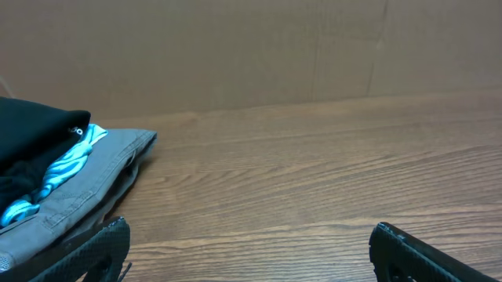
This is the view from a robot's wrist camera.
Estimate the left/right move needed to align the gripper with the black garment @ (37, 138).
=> Left: 24.2 centimeters
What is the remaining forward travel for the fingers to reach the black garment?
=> 18.6 centimeters
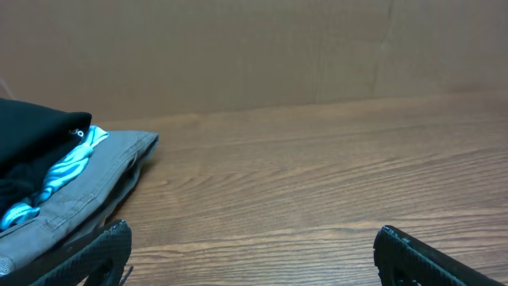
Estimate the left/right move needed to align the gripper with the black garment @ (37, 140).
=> Left: 24.2 centimeters
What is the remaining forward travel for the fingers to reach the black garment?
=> 18.6 centimeters
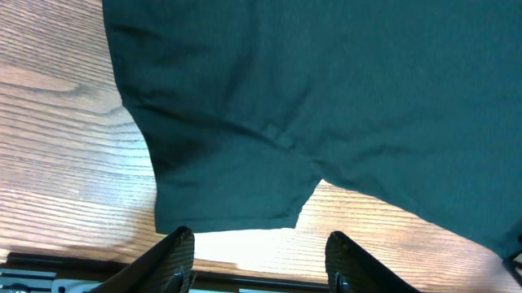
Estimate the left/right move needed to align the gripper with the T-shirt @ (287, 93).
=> Right: 2.3 centimeters
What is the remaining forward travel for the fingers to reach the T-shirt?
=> 16.3 centimeters
